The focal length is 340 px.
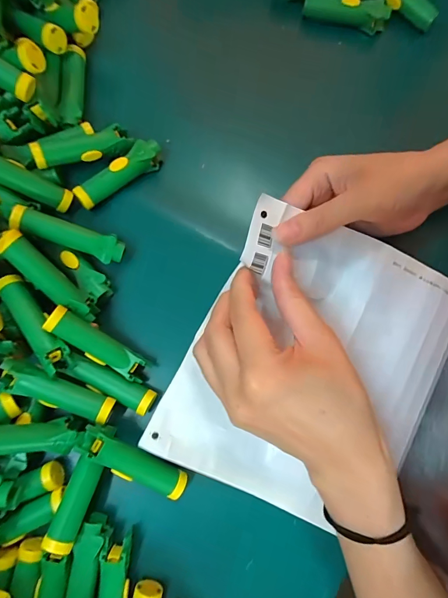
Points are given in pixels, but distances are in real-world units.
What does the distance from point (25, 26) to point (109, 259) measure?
0.213 m

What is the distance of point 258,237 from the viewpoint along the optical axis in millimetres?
229

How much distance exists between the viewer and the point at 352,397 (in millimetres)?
189

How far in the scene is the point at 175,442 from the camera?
9.54 inches

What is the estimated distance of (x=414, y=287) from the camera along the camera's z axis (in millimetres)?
255

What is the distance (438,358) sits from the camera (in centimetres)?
27.0

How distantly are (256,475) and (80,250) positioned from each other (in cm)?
22.0

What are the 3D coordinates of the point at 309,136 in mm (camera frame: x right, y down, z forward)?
(148, -281, 597)

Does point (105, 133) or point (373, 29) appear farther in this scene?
point (373, 29)

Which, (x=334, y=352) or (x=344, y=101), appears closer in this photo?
(x=334, y=352)

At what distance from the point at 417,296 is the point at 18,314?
0.293 metres

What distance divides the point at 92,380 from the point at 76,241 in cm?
10.7

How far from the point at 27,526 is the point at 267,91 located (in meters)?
0.594

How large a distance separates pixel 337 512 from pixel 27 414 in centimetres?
22.0

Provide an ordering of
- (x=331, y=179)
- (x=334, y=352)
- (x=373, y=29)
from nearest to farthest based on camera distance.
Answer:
(x=334, y=352) < (x=331, y=179) < (x=373, y=29)

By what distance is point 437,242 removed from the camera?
30.7 cm

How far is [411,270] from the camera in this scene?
0.254 m

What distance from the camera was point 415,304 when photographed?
256 millimetres

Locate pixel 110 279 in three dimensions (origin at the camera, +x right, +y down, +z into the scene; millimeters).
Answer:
(-93, -16, 284)

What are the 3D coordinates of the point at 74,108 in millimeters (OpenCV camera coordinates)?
(-131, -167, 302)

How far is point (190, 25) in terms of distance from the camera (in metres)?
0.439

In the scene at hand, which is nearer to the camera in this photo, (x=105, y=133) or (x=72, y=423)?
(x=72, y=423)

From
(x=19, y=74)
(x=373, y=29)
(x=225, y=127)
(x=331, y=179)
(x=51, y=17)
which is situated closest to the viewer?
(x=331, y=179)
